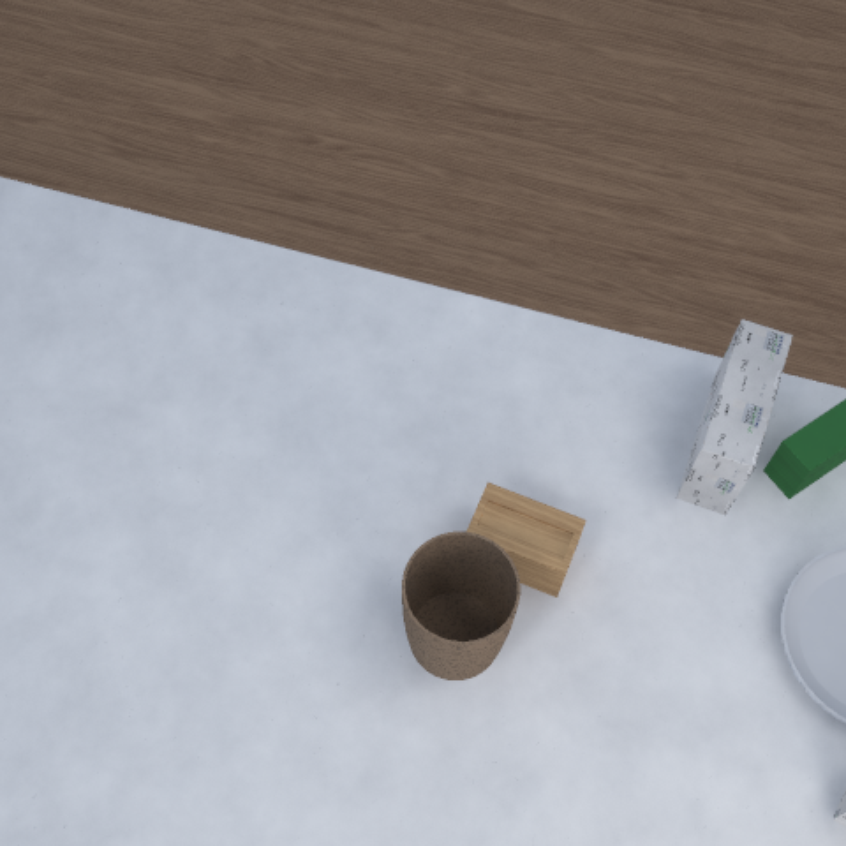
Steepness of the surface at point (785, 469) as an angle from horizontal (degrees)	90
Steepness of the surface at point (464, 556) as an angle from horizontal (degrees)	88
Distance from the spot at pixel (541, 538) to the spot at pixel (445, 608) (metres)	0.109
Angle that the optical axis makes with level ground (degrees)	63
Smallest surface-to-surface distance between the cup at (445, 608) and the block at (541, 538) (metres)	0.022
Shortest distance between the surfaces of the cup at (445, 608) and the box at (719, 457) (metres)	0.200
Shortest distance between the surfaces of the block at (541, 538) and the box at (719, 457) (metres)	0.106
